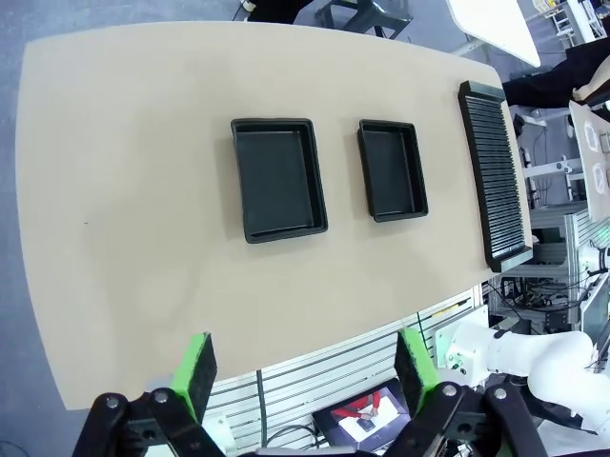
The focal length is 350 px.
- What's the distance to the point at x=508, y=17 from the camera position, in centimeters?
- Roughly 97.0 cm.
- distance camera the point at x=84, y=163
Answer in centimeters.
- Roughly 42.2 cm.
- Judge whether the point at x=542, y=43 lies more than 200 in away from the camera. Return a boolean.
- False
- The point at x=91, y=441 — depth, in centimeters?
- Roughly 7.3 cm.
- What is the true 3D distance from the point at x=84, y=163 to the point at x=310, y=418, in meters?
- Roughly 0.691 m.
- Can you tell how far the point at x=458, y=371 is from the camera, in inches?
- Roughly 34.2 in.
